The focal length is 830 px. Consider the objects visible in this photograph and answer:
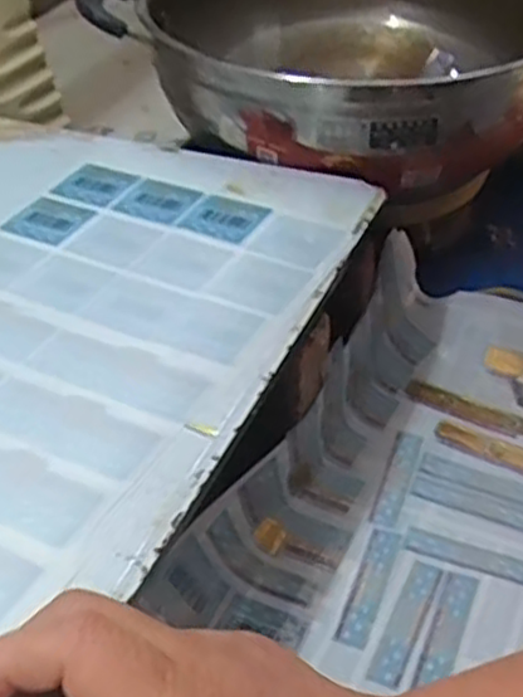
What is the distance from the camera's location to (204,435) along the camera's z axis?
39.9 centimetres

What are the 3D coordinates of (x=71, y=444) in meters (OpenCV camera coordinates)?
(-0.090, 0.046, 0.400)

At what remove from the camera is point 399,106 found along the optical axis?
0.547 m

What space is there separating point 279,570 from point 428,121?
29.9cm

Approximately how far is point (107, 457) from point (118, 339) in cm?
9.1

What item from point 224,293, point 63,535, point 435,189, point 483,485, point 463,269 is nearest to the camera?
point 63,535

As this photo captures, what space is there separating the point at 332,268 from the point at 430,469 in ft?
0.509

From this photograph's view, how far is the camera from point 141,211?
0.557m

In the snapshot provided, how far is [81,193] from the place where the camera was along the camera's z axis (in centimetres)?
57.6

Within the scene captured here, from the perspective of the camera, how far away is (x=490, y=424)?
0.573 metres

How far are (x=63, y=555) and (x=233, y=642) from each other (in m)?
0.132

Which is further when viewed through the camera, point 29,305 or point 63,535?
point 29,305

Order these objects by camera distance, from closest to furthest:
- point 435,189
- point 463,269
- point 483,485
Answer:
point 483,485 → point 435,189 → point 463,269

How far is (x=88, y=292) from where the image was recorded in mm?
498

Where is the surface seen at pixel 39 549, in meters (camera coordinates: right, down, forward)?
(-0.095, 0.087, 0.358)

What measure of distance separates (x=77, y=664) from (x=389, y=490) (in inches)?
13.39

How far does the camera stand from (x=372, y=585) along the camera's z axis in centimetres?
47.7

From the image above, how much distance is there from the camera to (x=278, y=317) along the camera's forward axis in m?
0.466

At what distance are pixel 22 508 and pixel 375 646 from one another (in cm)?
20.5

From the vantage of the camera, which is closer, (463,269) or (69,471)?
(69,471)

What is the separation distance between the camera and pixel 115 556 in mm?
351

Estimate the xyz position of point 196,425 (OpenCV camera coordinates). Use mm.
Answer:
(-31, 38, 405)

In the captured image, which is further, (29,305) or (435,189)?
(435,189)
